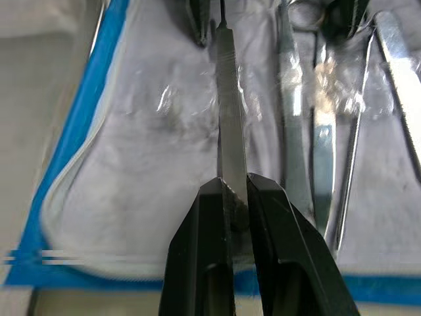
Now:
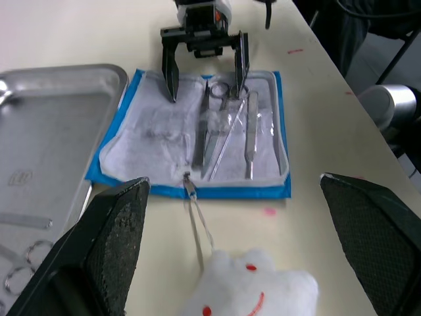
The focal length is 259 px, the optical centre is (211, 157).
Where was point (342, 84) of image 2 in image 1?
out of view
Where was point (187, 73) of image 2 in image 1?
out of view
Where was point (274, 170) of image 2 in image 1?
out of view
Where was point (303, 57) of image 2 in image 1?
out of view
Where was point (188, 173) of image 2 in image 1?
hidden
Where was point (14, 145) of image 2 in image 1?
out of view
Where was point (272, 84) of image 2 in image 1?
out of view
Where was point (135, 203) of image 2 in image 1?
on the gripper
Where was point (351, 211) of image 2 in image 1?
on the gripper
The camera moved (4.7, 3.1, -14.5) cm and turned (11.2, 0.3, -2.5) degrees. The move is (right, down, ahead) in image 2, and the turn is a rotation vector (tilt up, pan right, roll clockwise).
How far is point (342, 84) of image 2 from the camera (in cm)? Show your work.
Same point in image 1: out of view, so can't triangulate
Depth ≈ 29.1 cm
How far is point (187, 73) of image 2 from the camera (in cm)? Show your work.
Same point in image 1: out of view, so can't triangulate
Depth ≈ 32.9 cm
